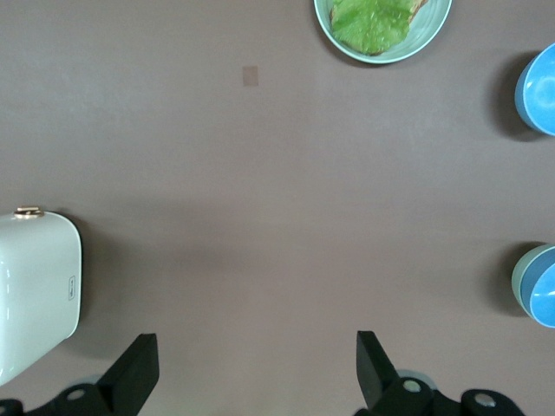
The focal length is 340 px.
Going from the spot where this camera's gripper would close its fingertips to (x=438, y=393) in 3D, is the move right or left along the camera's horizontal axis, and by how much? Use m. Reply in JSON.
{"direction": "right", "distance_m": 0.060}

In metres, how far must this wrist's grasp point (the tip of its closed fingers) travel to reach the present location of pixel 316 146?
0.414

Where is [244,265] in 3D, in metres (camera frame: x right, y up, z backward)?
(-0.060, -0.092, -0.577)

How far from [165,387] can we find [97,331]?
6.45 inches

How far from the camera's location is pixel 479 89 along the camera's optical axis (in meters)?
0.512

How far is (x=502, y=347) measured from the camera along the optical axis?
0.586 m

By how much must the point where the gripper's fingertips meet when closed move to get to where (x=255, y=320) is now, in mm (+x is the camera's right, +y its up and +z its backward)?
(-34, -130, -430)

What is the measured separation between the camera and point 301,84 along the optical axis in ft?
1.710

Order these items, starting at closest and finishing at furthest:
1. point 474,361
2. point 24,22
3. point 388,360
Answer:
1. point 388,360
2. point 24,22
3. point 474,361

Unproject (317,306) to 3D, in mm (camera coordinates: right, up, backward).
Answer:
(66, -165, -585)

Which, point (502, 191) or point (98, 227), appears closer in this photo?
point (502, 191)

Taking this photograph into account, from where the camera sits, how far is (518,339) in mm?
582

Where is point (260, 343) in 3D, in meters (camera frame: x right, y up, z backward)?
(-0.035, -0.237, -0.603)

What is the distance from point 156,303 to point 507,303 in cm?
61.1

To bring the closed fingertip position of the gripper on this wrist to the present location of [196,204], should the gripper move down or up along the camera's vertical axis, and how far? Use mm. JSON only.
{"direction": "up", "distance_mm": 74}

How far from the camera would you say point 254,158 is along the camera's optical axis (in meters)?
0.544

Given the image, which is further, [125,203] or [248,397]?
[248,397]

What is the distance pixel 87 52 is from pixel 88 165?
17.7cm

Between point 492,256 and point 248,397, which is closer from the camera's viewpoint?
point 492,256

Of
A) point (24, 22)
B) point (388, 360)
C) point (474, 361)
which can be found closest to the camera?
point (388, 360)

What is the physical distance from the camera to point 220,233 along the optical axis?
0.568m

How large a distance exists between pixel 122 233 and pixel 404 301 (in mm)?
499

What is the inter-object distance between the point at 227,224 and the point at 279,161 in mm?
136

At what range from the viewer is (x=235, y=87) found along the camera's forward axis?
525 millimetres

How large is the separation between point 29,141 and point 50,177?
6.6 centimetres

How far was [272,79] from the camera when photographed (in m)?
0.522

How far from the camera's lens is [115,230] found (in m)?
0.575
